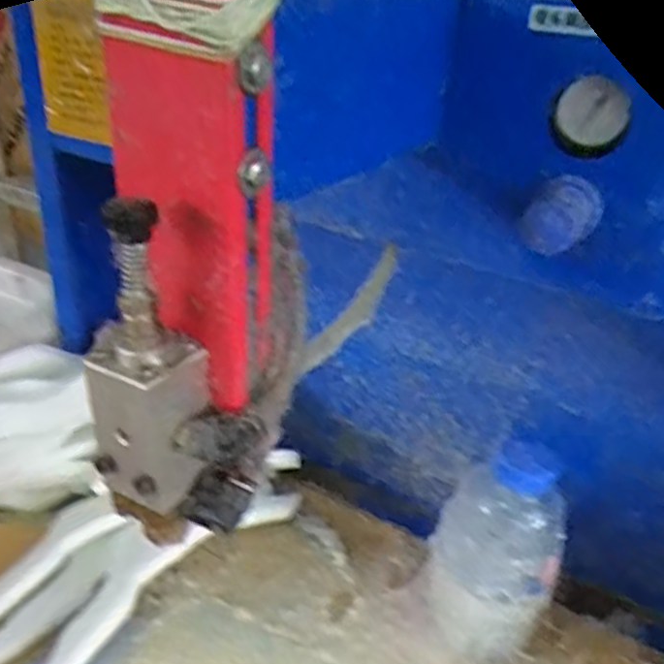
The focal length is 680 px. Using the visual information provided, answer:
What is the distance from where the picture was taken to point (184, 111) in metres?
0.22

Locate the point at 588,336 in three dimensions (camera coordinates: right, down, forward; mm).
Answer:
(190, 4, 504)

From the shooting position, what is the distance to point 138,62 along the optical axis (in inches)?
8.65

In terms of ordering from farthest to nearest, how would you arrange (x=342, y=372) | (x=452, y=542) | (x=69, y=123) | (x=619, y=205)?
(x=342, y=372) → (x=69, y=123) → (x=452, y=542) → (x=619, y=205)

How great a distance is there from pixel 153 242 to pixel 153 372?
0.05 metres

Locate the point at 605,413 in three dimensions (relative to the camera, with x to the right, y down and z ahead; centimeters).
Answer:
(21.0, 6.3, 52.5)

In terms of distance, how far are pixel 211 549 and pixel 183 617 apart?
0.231 feet

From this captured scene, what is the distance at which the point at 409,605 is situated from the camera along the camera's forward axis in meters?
0.55

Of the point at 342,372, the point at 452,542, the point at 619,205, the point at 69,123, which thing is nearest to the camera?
the point at 619,205

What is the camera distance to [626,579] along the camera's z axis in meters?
0.56

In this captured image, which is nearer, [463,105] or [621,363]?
[463,105]

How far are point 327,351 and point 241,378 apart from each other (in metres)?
0.10

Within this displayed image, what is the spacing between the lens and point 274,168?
0.26m

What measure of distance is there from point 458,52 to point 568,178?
9.0 centimetres

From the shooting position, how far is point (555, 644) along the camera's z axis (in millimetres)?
524

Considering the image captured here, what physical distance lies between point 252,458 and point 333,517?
1.202 ft

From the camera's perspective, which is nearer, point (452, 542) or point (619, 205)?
point (619, 205)

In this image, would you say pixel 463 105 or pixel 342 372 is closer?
pixel 463 105

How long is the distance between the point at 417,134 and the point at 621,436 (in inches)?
11.82

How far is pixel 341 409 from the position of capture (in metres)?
0.66

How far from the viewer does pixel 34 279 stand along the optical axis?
76.8 cm

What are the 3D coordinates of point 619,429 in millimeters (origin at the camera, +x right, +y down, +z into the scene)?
(221, 75, 525)

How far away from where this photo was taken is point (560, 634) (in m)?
0.53
